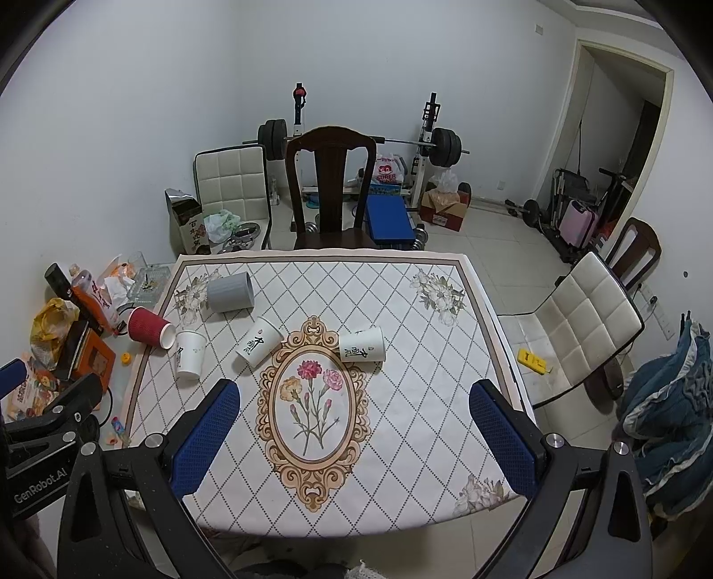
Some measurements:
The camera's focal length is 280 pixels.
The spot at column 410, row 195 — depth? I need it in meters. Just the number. 2.190
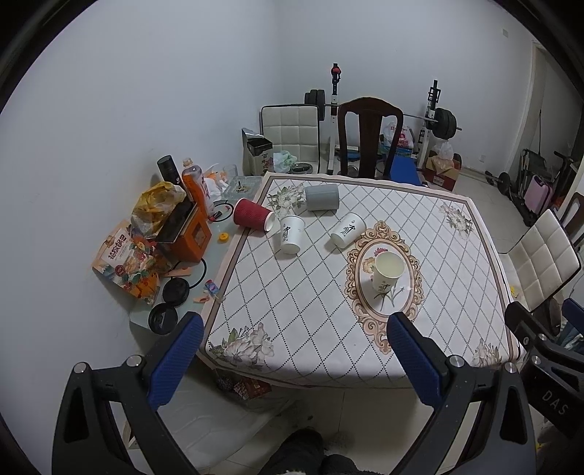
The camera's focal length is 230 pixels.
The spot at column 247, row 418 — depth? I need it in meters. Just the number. 0.508
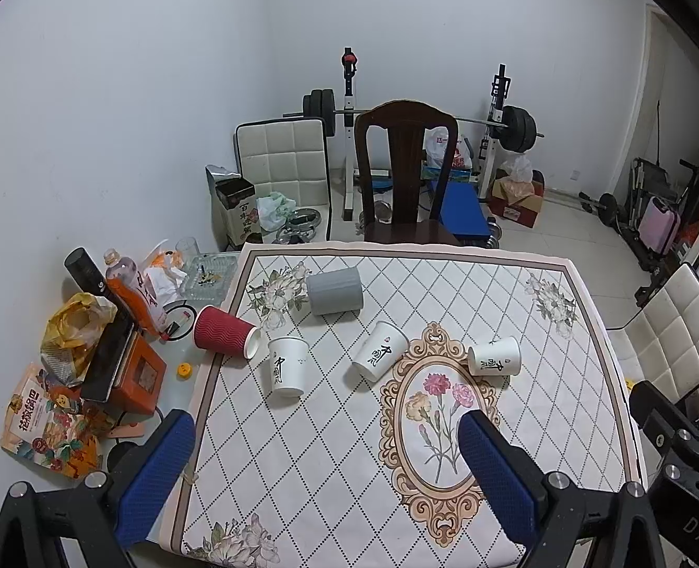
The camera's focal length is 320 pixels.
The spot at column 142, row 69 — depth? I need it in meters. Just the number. 0.569
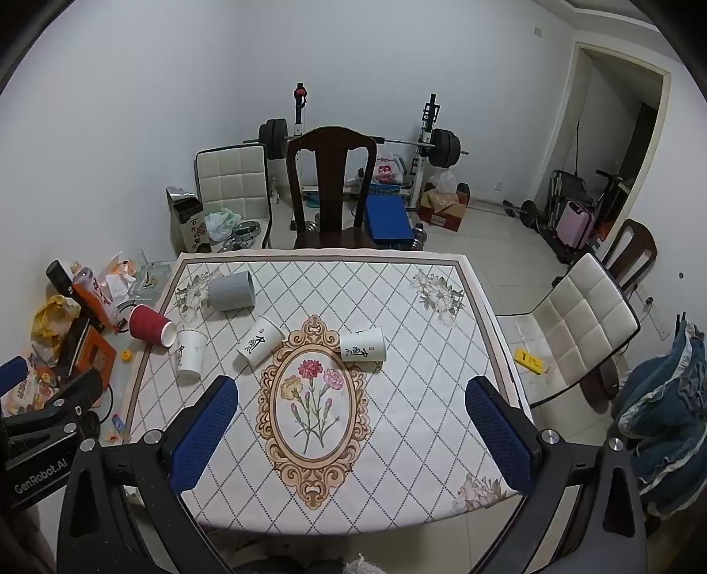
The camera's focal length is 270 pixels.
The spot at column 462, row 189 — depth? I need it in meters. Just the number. 2.153
